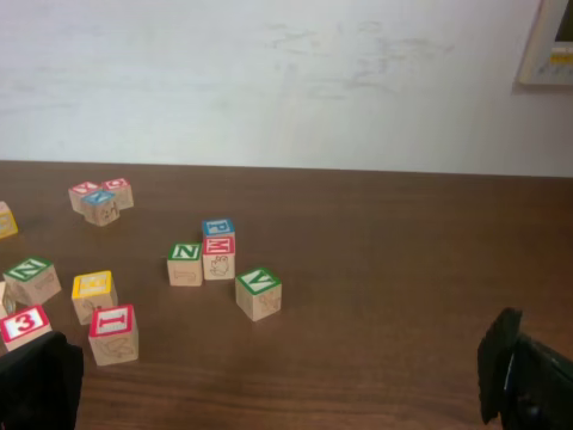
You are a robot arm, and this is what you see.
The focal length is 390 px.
- Would moving the gripper 10 centimetres in its pointing direction leave it still before the yellow-faced cube at pixel (94, 296)?
- yes
- What's the lateral misalignment of the yellow-faced cube at pixel (94, 296) relative to the jaws? Roughly is fine. Say it as you would aloud.
- left fourteen centimetres
